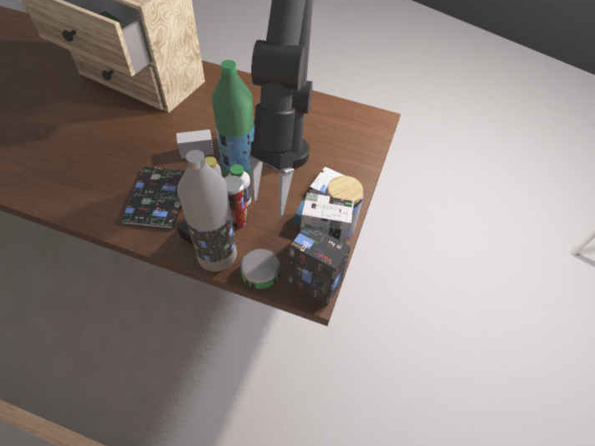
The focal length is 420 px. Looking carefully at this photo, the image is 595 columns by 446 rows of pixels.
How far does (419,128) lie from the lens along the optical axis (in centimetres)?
221.1

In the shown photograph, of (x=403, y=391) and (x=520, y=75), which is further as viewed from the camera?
(x=520, y=75)

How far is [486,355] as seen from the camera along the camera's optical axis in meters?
1.50

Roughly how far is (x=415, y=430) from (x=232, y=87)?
1.18 metres

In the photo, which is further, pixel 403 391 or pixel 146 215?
pixel 403 391

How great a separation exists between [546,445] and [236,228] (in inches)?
48.28

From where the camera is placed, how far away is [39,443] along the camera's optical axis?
129.1 cm

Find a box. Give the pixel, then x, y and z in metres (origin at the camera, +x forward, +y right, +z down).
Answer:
[317, 264], at (0.799, 0.038, 0.078)

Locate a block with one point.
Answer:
(195,142)

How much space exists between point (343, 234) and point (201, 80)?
757mm

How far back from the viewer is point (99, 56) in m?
1.09

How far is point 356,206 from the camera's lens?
908mm

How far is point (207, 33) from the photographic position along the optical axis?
264.9 centimetres

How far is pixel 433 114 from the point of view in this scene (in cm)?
228.3

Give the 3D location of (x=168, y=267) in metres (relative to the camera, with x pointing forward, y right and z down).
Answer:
(0.956, -0.289, 0.100)

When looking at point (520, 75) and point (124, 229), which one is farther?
point (520, 75)

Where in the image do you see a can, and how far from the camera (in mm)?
(237, 201), 926 mm

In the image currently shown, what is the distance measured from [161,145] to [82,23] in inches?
12.87

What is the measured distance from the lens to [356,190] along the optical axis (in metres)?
0.91

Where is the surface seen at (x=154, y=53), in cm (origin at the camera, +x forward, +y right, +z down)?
(109.5, -36.3, -43.1)

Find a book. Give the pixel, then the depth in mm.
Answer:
[155, 199], 1037 mm
